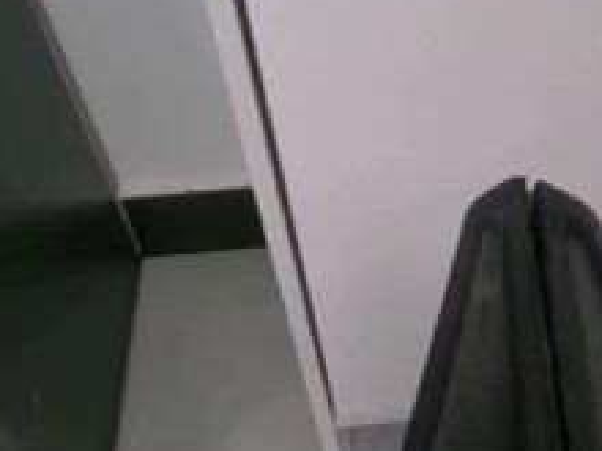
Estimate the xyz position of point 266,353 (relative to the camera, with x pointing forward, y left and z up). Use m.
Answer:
(0.568, 0.019, -0.080)

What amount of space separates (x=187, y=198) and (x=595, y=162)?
1.117 feet

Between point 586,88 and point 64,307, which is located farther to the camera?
point 64,307

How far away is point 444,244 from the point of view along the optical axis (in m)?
0.33

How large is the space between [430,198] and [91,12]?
0.889 feet

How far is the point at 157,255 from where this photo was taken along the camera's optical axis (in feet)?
2.05

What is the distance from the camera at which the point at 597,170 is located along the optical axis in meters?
0.30

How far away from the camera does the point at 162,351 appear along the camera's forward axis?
581mm

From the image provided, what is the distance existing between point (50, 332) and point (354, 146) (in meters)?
0.24

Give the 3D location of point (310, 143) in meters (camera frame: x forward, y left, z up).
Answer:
(0.289, -0.004, 0.026)

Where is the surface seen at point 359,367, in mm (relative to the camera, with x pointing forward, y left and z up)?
(383, -26, -61)

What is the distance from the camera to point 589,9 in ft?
0.82

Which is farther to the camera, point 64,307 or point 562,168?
point 64,307

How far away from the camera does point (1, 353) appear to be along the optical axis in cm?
42.0

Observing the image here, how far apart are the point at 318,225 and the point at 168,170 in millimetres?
280

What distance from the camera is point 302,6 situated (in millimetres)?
252

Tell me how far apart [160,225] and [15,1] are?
0.599 ft

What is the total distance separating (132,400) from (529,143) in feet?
1.16

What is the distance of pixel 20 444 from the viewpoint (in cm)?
42.7

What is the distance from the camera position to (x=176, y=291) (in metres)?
0.61
